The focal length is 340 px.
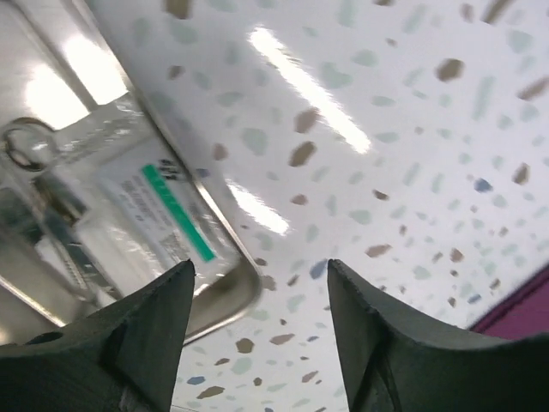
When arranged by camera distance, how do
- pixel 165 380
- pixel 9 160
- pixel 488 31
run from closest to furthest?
1. pixel 165 380
2. pixel 9 160
3. pixel 488 31

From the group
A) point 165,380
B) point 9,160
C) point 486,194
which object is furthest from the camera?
point 486,194

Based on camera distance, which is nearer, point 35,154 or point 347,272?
point 347,272

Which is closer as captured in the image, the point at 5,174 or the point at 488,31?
the point at 5,174

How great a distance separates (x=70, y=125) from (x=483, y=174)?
292mm

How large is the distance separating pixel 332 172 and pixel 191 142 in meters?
0.096

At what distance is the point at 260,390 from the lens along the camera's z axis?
33.7 cm

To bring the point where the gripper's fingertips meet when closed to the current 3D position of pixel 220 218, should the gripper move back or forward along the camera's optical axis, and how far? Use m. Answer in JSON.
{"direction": "forward", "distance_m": 0.068}

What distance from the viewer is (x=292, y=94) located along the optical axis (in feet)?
0.657

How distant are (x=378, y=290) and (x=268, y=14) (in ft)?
0.498

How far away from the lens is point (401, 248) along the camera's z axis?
288 mm

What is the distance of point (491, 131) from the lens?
0.252 meters

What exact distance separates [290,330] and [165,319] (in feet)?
0.707

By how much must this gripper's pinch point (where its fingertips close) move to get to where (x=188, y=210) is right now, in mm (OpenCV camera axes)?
(-47, -23, 53)

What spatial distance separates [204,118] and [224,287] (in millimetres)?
112

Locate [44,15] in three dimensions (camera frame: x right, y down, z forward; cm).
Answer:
(-10.9, -8.9, 15.3)

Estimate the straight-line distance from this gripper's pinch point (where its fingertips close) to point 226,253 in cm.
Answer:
7.8

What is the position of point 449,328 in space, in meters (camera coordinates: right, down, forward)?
(0.039, 0.028, 0.076)

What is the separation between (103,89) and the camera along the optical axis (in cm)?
17.2

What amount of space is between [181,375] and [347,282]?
0.247 metres

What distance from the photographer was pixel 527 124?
0.257 meters

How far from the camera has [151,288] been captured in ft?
0.352

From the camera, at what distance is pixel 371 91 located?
211 millimetres

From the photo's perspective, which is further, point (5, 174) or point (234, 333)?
point (234, 333)

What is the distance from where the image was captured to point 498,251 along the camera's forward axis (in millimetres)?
325

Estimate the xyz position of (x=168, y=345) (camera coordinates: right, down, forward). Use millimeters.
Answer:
(-37, 45, 110)

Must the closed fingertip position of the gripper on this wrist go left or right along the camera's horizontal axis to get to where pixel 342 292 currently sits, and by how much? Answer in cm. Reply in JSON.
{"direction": "right", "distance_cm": 3.0}
